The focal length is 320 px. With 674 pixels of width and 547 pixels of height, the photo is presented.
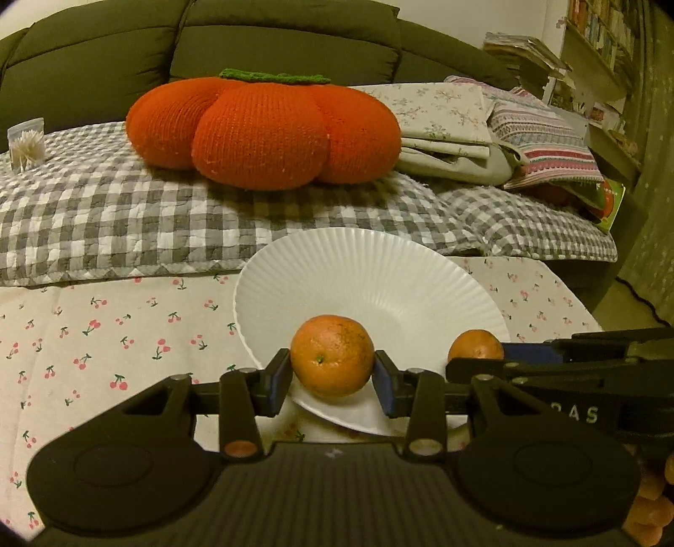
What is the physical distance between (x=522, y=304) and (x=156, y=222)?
40.4cm

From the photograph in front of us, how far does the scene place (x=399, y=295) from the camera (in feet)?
0.930

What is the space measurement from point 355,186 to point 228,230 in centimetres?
16.7

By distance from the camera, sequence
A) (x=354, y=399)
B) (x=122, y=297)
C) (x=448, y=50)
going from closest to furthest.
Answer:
(x=354, y=399) → (x=122, y=297) → (x=448, y=50)

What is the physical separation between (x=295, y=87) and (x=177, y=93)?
0.129 m

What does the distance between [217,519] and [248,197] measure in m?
0.298

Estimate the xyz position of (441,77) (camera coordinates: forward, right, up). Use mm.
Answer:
(748, 324, 614)

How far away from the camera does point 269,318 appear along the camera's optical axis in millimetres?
211

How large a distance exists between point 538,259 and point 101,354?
0.574 m

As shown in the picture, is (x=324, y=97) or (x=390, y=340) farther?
(x=324, y=97)

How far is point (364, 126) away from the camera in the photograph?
294 millimetres

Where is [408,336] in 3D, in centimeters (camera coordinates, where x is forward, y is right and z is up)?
(25.5, 6.3, -4.5)

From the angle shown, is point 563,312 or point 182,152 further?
point 563,312

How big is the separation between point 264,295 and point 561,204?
2.389 ft

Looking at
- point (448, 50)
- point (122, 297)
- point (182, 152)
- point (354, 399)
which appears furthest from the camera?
point (448, 50)

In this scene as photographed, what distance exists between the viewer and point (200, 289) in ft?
0.842

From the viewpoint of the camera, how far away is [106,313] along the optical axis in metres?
0.213

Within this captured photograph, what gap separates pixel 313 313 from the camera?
246 millimetres

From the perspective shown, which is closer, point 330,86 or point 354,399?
point 354,399

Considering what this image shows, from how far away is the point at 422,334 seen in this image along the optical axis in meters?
0.254

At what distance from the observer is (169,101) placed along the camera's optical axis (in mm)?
241

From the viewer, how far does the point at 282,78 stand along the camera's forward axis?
1.012ft

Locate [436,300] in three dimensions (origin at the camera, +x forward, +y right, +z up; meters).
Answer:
(0.274, 0.094, -0.016)
